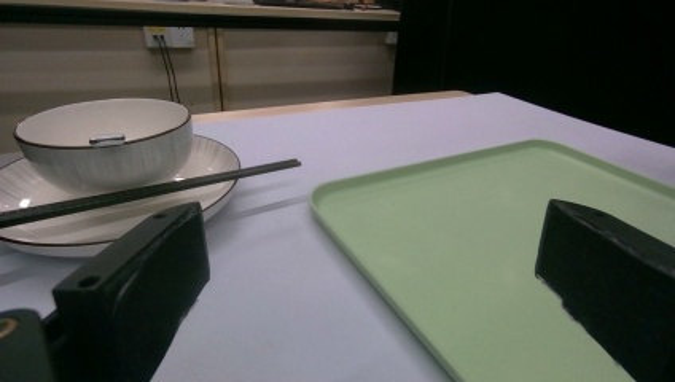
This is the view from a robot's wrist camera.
Operator: How far does the camera sit from the spot at pixel x=74, y=209? Roughly is fine.
Robot: 22 cm.
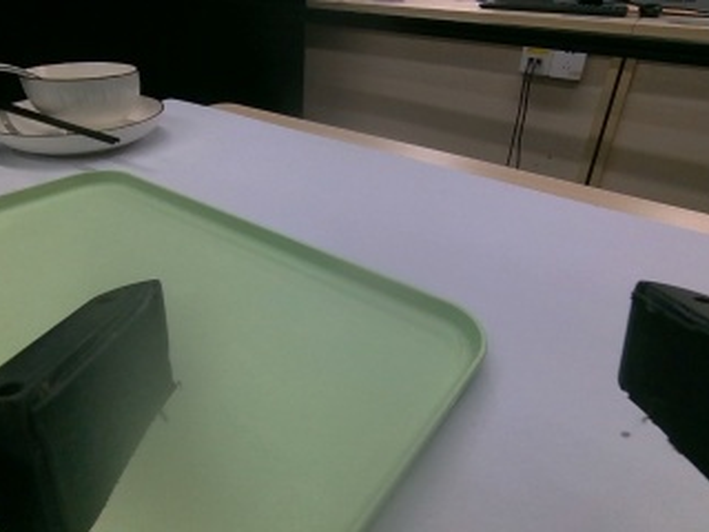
Operator: How far does the camera sit from the spot at pixel x=282, y=160? Roughly is fine.
Robot: 49 cm.
